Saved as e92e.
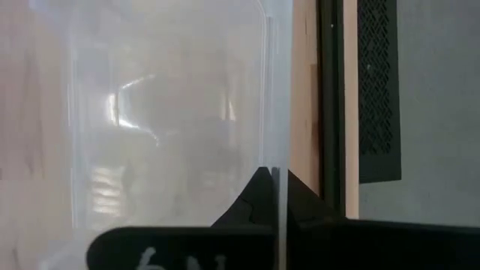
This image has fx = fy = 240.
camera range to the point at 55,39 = 23 centimetres.
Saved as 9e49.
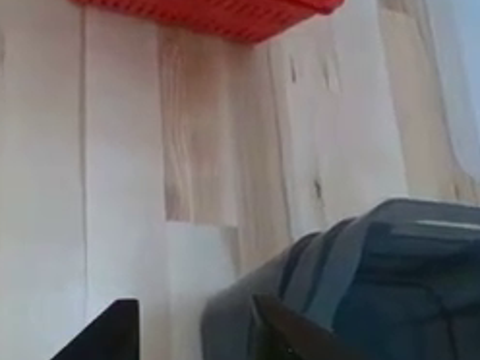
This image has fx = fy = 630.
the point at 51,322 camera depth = 28 centimetres.
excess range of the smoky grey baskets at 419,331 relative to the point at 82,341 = 26 centimetres.
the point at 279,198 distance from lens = 38 centimetres.
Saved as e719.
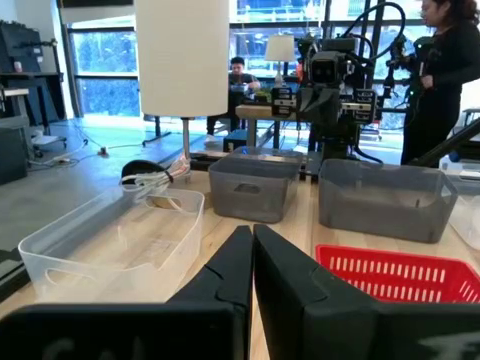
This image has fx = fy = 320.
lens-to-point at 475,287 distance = 30 centimetres.
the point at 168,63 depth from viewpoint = 51 centimetres.
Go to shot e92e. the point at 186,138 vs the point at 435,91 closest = The point at 186,138.
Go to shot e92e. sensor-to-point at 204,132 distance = 25 centimetres.
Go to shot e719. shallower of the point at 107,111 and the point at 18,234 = The point at 18,234.
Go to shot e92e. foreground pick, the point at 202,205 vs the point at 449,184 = The point at 202,205.
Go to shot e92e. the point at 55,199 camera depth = 23 centimetres.
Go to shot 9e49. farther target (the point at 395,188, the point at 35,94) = The point at 395,188.
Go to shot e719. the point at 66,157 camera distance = 376 centimetres.
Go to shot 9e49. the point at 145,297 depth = 31 centimetres.
